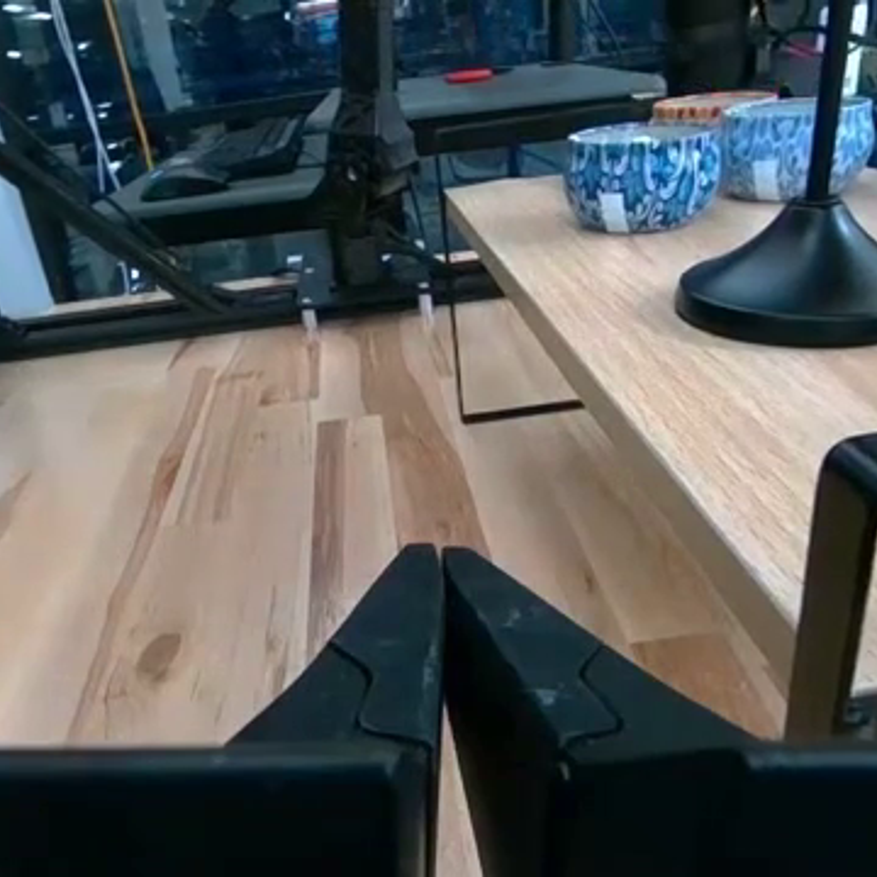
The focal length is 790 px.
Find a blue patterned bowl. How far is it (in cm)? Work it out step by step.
Pixel: (644, 169)
Edge pixels: (566, 179), (719, 179)
Size in the image = 719 − 566 = 153 px
True size ≈ 6.2 cm
Depth = focal length × true size ÷ size in the image = 790 × 6.2 ÷ 153 = 32.0 cm
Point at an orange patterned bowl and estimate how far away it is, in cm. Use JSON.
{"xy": [697, 108], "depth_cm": 37.3}
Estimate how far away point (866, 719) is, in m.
0.10
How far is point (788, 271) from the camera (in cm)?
20.8
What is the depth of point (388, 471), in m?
0.47
